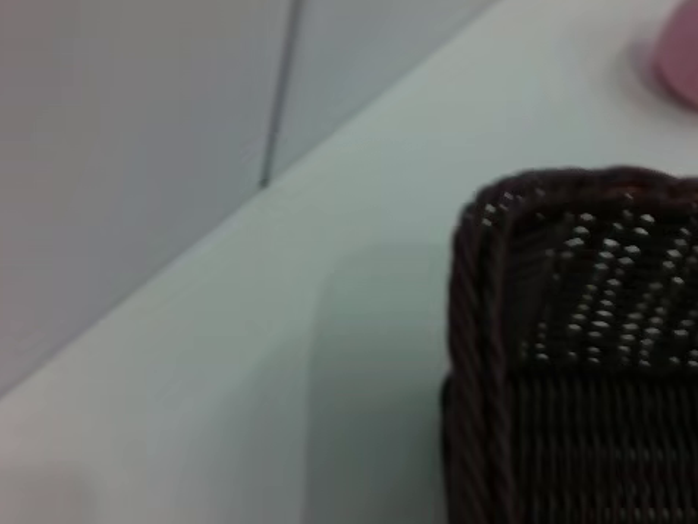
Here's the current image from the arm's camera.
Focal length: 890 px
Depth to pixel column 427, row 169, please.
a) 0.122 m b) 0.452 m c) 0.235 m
b)
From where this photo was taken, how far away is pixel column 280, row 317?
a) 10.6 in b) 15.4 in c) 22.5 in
b)
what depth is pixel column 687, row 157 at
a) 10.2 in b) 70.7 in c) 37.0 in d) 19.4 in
d)
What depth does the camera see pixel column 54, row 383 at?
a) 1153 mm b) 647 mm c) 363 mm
c)
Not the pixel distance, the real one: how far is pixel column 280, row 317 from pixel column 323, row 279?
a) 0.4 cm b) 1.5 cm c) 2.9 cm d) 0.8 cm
c)
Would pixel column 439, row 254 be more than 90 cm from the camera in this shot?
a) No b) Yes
a)
